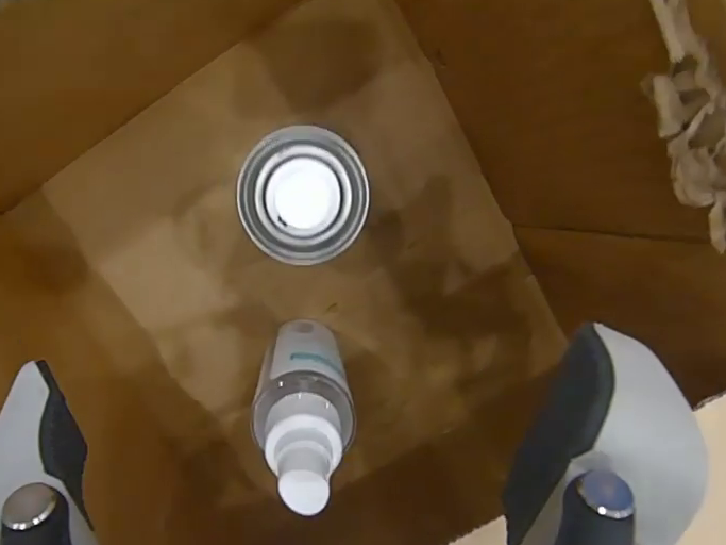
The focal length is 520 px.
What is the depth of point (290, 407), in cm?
17.0
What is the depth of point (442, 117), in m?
0.251
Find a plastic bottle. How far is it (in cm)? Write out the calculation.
Pixel: (304, 405)
Endpoints: (253, 417), (354, 417)
Span in the image = 354 − 253 = 101 px
True span ≈ 3.5 cm
Depth = focal length × true span ÷ span in the image = 520 × 3.5 ÷ 101 = 18.0 cm
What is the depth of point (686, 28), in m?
0.106
